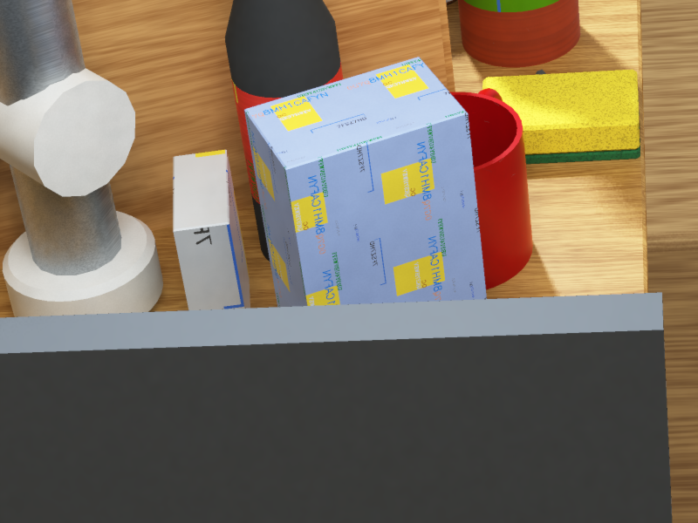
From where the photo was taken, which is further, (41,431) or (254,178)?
(254,178)

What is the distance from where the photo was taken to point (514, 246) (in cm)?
123.2

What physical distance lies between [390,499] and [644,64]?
1827mm

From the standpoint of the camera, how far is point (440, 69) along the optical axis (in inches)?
51.49

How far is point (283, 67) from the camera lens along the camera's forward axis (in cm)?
119.1

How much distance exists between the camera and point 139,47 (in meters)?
1.250

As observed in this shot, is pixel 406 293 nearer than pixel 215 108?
Yes

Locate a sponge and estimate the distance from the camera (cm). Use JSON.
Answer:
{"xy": [575, 114], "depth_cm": 131.8}

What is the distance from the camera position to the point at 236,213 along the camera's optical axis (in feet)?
4.059

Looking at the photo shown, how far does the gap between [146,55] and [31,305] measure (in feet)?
0.502

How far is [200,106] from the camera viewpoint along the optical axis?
50.44 inches

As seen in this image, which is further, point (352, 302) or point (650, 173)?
point (650, 173)

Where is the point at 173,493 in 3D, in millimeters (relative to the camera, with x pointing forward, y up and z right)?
(794, -82, -62)

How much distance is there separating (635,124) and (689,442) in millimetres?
779

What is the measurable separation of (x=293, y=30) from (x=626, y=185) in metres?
0.234

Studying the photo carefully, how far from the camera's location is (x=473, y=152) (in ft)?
4.175

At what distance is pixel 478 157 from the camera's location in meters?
1.273

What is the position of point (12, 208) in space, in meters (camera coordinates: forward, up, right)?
(1.287, 0.030, -0.191)
